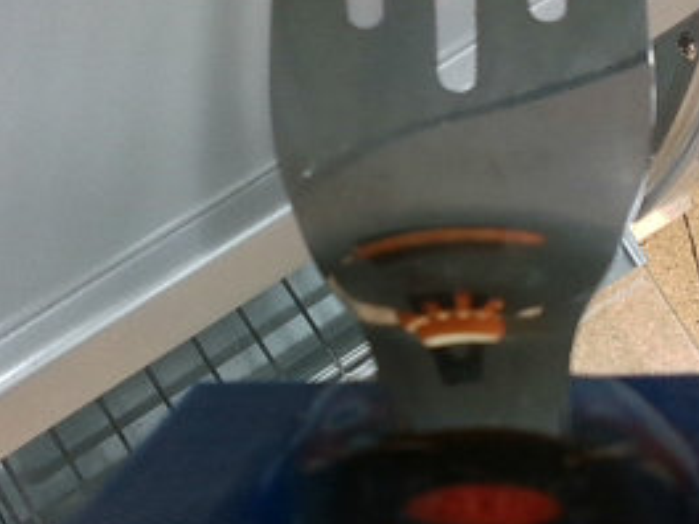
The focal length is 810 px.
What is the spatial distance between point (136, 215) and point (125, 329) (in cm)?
2.4

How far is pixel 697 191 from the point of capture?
1.367ft

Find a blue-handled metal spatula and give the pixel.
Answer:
[459,175]

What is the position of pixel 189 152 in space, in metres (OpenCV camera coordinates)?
(-0.033, -0.023, 0.171)

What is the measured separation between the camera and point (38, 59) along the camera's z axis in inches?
6.91

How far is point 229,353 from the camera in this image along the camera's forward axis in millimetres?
324

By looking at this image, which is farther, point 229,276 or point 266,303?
point 266,303

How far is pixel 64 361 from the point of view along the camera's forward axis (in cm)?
16.9

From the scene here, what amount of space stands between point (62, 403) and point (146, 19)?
0.277ft

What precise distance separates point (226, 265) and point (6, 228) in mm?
44

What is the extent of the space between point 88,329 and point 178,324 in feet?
0.064

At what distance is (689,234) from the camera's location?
0.413 m

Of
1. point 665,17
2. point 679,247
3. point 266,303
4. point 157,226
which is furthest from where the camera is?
point 679,247

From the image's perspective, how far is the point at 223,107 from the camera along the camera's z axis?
17.2 centimetres

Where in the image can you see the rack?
(141, 427)

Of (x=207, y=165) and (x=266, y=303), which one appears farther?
(x=266, y=303)

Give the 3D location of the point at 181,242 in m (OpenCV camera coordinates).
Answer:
(-0.034, -0.004, 0.169)

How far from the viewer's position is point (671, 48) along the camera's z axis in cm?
22.9

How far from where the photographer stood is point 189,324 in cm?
18.1
